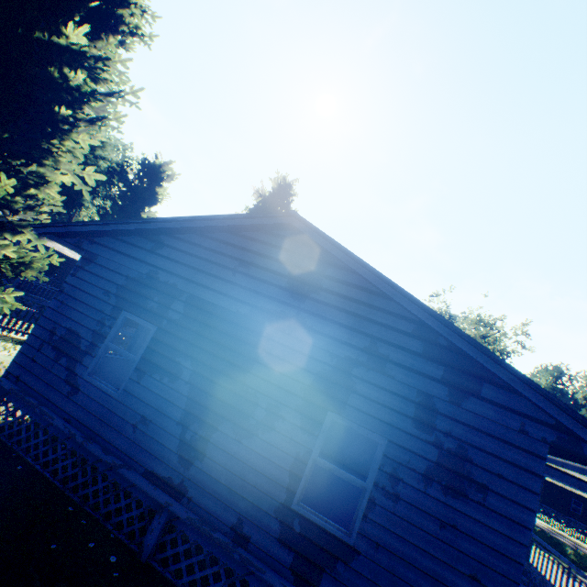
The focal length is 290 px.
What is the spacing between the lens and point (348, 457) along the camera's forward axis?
13.5m

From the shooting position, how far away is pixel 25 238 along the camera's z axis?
315 inches

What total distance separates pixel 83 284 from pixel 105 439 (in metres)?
3.68

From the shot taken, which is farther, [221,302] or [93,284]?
[93,284]

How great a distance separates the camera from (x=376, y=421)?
489cm

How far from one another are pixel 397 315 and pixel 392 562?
3.69m

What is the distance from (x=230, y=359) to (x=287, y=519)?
2786 millimetres

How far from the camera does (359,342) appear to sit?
211 inches

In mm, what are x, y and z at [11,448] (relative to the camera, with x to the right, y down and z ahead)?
(-5916, 3261, 6156)

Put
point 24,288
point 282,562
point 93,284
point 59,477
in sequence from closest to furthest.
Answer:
1. point 282,562
2. point 59,477
3. point 93,284
4. point 24,288

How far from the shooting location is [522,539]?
4.05 meters

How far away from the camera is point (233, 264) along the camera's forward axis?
6.46m

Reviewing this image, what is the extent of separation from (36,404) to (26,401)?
30 centimetres

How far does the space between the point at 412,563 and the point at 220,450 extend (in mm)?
3350

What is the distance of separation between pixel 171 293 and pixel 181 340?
112 cm

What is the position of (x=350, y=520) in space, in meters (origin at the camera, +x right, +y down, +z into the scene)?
(1.52, 6.02, 7.79)

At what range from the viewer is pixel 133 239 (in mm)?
7301

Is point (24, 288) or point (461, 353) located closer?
point (461, 353)

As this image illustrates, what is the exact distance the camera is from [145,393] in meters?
5.89

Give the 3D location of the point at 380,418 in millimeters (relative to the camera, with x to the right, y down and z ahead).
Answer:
(1443, 2084, 4887)

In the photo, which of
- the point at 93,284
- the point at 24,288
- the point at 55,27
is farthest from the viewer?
the point at 24,288

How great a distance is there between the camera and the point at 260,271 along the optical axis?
6.27 metres

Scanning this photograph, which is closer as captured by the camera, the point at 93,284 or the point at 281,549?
the point at 281,549
